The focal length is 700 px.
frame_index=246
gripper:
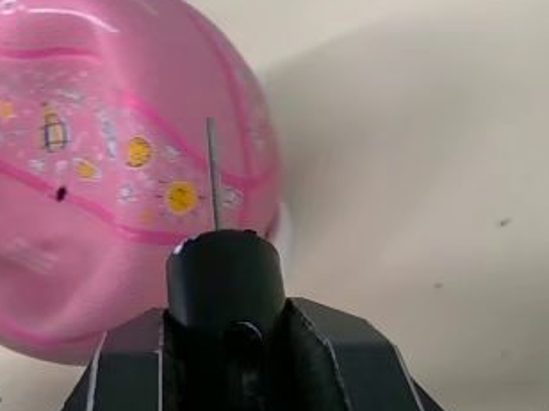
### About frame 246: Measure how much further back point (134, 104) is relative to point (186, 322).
0.140m.

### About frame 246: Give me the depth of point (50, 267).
0.257m.

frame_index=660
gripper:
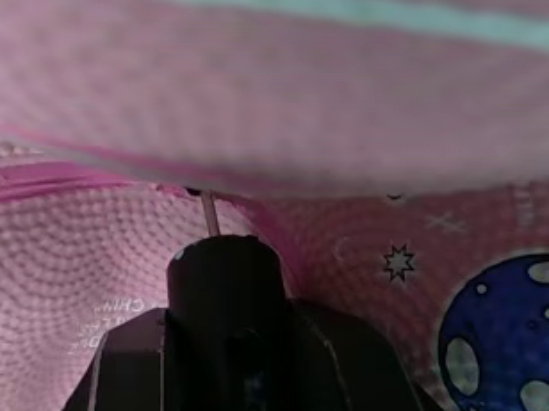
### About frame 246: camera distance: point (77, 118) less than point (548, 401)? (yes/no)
No.

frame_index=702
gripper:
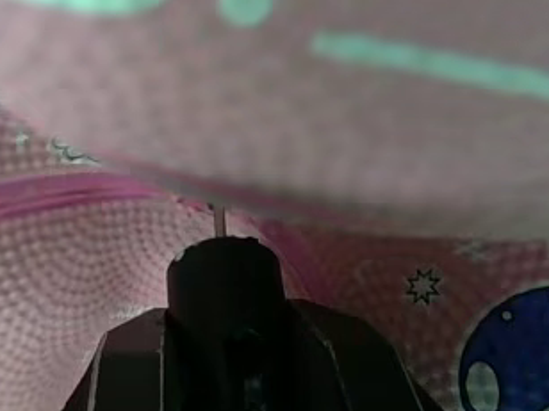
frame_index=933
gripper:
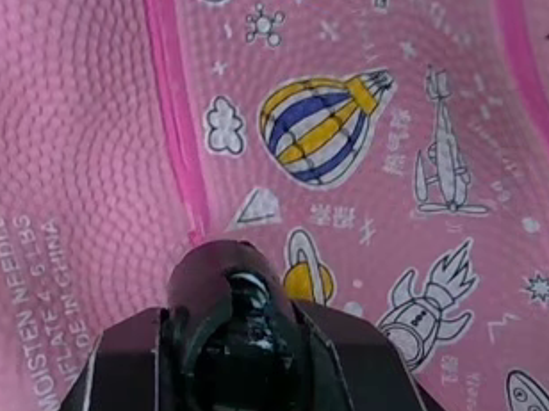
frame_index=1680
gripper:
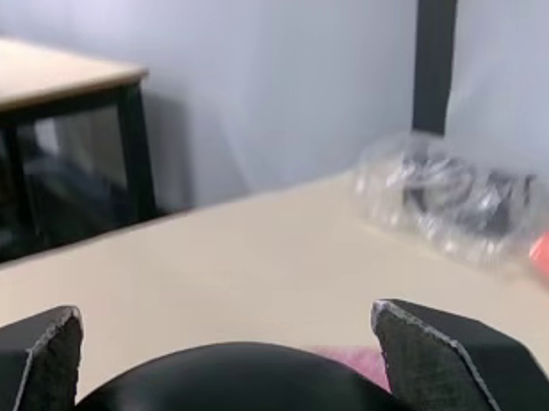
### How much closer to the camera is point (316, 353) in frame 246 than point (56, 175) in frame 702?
0.022m.

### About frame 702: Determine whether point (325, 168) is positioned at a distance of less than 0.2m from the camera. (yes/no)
Yes.

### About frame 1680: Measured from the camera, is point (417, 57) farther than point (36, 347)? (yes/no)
Yes.

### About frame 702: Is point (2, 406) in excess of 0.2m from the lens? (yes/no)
No.

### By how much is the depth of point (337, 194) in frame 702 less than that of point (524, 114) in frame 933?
0.047m.

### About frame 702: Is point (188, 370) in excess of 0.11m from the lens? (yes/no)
No.

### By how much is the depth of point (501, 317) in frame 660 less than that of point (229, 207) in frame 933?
0.029m.

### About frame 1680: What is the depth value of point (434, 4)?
1.034m.

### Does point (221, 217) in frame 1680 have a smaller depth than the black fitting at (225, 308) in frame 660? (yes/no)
No.

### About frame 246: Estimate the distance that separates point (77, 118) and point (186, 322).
0.187m.

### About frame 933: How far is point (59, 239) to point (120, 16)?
0.035m.

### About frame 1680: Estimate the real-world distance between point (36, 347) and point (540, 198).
0.697m.

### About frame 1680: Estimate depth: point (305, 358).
0.086m.

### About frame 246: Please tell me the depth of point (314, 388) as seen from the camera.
0.080m.

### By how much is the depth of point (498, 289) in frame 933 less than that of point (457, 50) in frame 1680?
0.897m.

